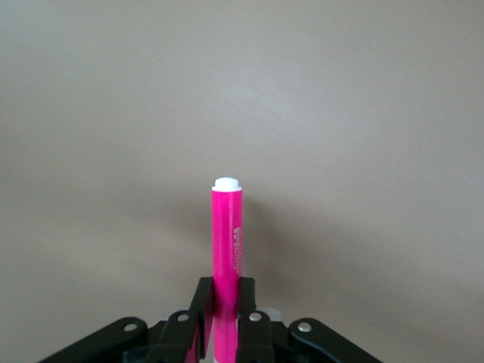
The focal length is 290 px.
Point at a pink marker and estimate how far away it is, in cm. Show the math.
Pixel: (225, 235)
Edge pixels: (212, 270), (241, 270)
Size in pixels = 241 - 212 = 29 px
Real size: about 1.5 cm
Depth = focal length * real size / size in pixels = 290 * 1.5 / 29 = 15.0 cm
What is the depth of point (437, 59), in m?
0.226
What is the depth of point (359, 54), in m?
0.230
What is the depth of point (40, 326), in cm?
27.8
